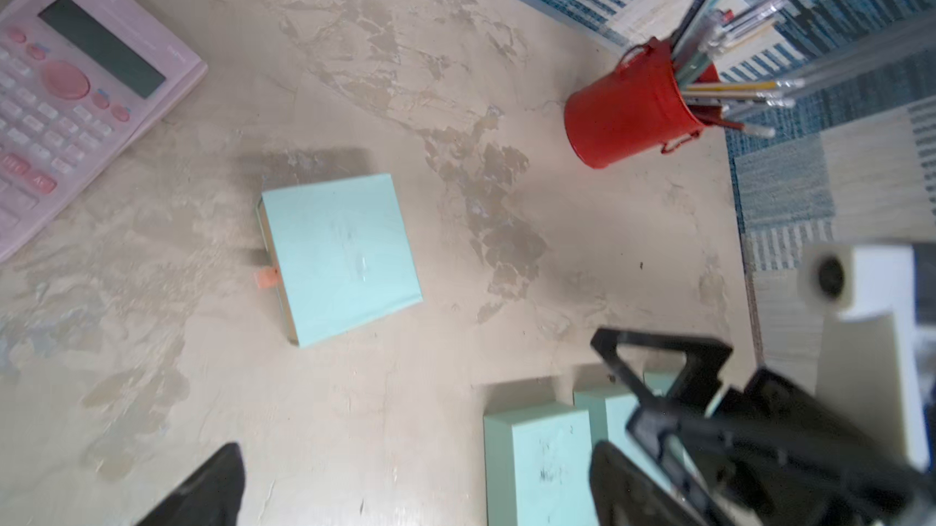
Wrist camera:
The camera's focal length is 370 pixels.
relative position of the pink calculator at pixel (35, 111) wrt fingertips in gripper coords Left: 7.6 in, up: 2.4 in and forward: 5.2 in.
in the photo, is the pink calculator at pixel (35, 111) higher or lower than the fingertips Higher.
